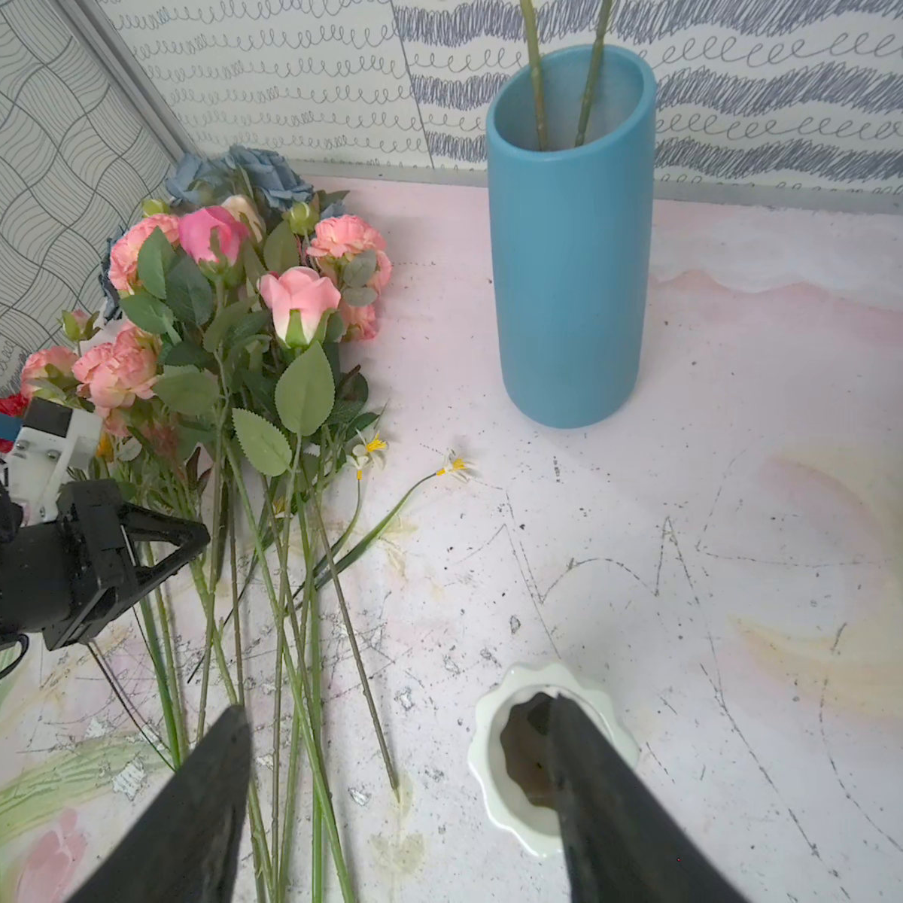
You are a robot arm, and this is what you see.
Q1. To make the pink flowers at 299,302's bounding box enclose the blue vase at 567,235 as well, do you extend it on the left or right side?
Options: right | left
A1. right

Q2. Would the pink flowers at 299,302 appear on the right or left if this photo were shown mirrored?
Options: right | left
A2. right

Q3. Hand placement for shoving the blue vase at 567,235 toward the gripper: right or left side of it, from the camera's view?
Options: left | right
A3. right

